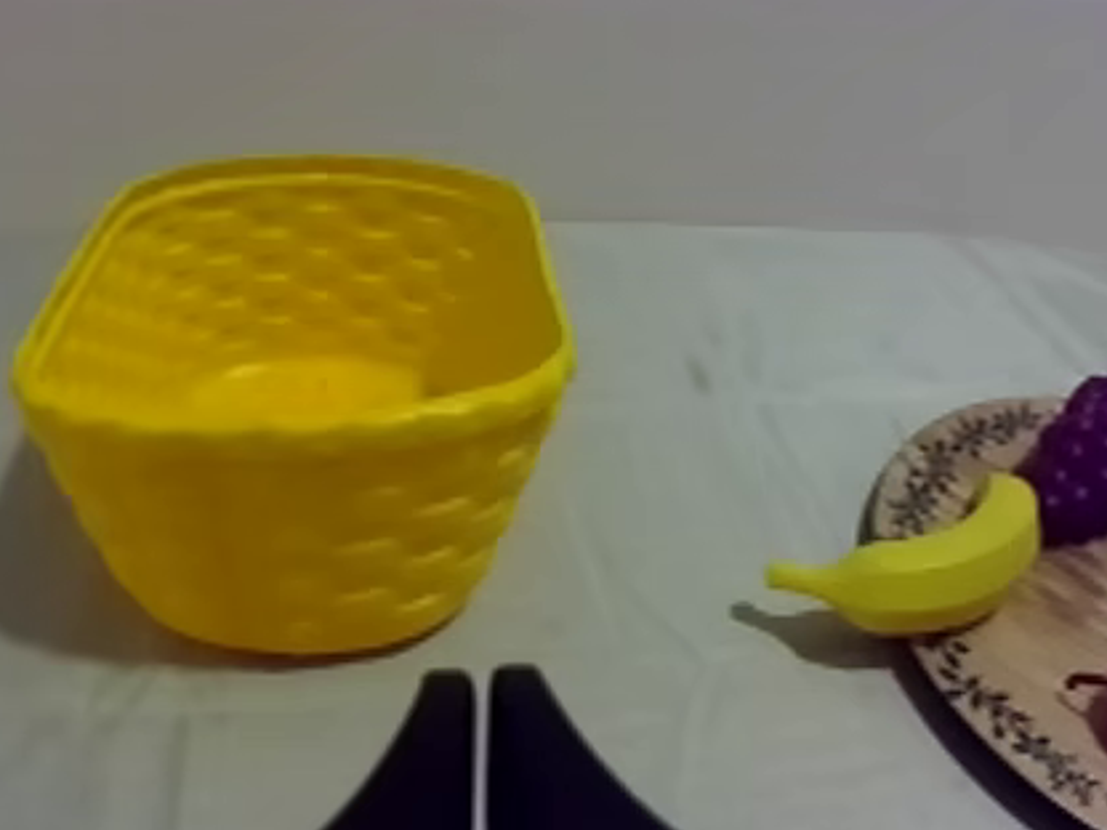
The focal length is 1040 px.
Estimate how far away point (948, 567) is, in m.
0.358
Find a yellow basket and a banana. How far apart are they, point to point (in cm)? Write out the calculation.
Yellow basket: at (296, 355), depth ≈ 53.0 cm
Banana: at (911, 586), depth ≈ 35.9 cm
Offset across the image ≈ 27.5 cm
Depth offset = 53.0 − 35.9 = 17.1 cm
Straight-line distance = √(offset across the image² + depth offset²) = √(27.5² + 17.1²) = 32.4 cm
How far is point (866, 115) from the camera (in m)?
0.664
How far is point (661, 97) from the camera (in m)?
0.653
